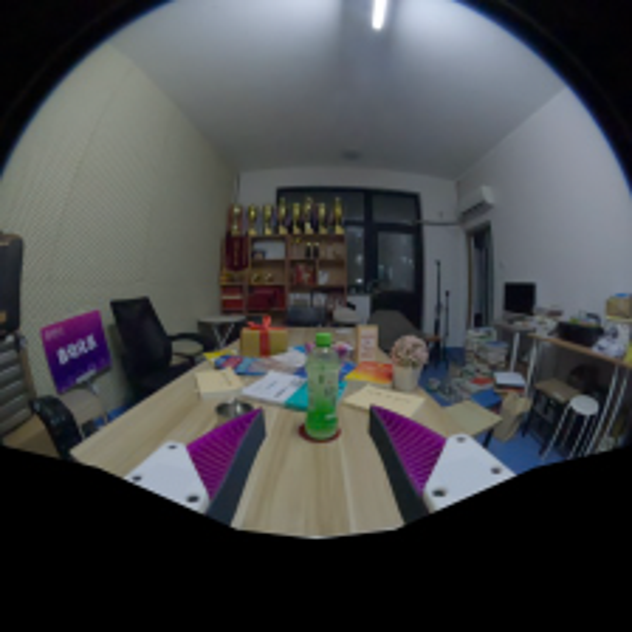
**Question:** i need the depth for the point at <153, 337>
**Answer:** 1.51 m.

**Question:** Which object, the green plastic bottle or the point at <187, 280>, has more distance to the camera?
**Answer:** The point at <187, 280>.

**Question:** is there a light wooden table here
**Answer:** Yes.

**Question:** How far off is the point at <210, 283> from whoever took this picture?
**Answer:** 3.07 m.

**Question:** Where in the image do you see a monitor, and how far from the camera (in meters)?
**Answer:** <520, 297>, 1.99 m

